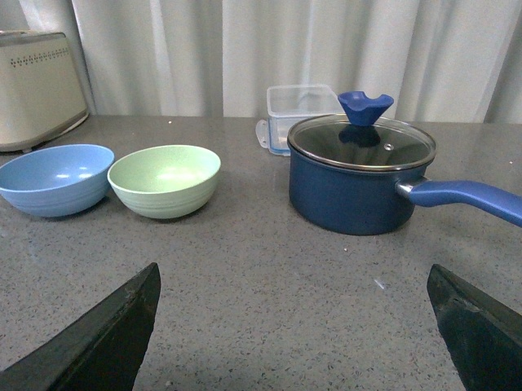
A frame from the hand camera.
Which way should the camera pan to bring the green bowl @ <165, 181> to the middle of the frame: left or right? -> left
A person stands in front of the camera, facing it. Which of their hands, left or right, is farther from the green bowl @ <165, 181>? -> left
